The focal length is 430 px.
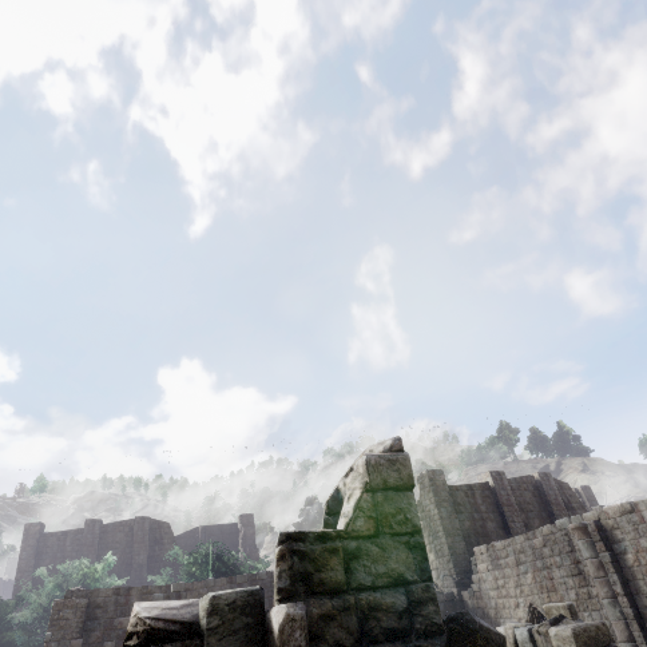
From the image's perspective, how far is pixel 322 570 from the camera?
9.96 ft

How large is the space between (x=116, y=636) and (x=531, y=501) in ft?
84.5

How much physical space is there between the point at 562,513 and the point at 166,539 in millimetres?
33192

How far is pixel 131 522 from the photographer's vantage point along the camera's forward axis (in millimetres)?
38297

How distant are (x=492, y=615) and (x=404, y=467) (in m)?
22.6

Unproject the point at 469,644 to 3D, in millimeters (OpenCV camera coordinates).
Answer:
(1211, 2705, 3355)

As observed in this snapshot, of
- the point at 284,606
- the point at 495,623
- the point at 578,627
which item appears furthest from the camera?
the point at 495,623

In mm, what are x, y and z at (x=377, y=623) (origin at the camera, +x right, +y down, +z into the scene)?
(392, 2220, 2946)

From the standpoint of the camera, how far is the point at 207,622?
2798 mm

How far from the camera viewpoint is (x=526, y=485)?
2924 cm

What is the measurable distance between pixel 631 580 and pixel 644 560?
984 mm

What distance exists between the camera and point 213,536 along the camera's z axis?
155 ft

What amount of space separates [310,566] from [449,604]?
81.1 feet

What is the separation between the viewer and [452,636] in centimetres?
335

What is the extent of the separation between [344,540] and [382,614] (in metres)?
0.57

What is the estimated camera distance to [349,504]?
3494 mm

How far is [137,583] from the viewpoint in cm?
3541

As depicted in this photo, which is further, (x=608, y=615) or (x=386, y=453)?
(x=608, y=615)

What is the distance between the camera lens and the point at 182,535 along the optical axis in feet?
153

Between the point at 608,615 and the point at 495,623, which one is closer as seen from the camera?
the point at 608,615

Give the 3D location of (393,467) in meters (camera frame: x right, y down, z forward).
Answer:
(0.63, 1.35, 3.77)

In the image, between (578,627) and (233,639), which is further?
(578,627)

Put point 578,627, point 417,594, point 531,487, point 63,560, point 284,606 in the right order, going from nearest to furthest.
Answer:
point 284,606 < point 417,594 < point 578,627 < point 531,487 < point 63,560
